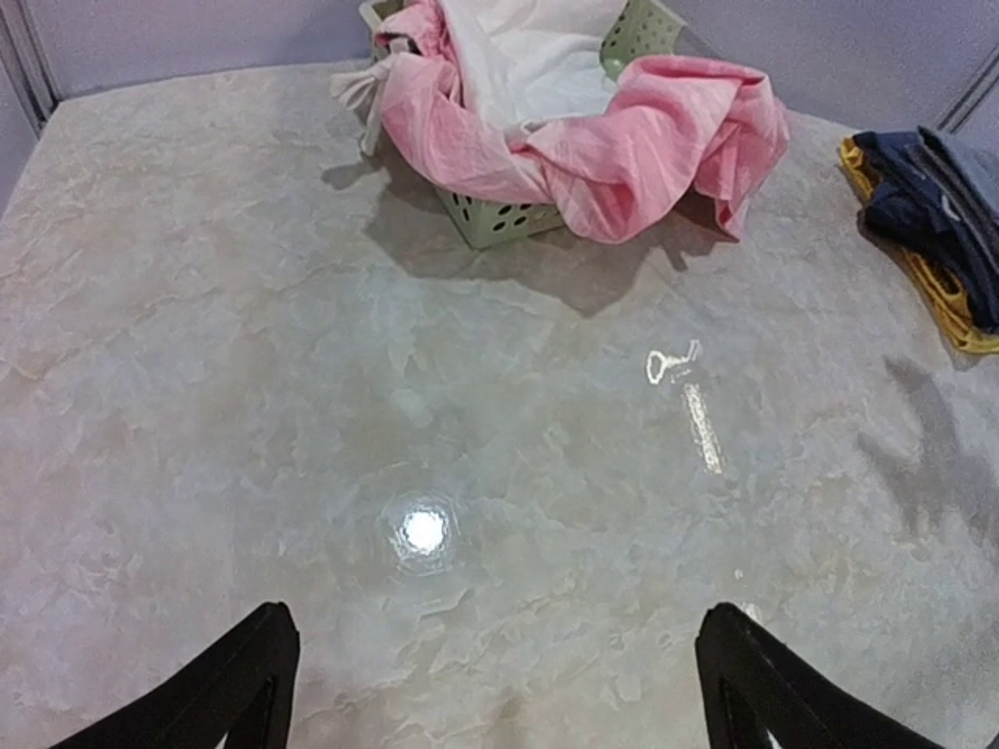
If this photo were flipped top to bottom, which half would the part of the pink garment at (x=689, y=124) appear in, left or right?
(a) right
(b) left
a
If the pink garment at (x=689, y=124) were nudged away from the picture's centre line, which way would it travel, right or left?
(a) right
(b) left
a
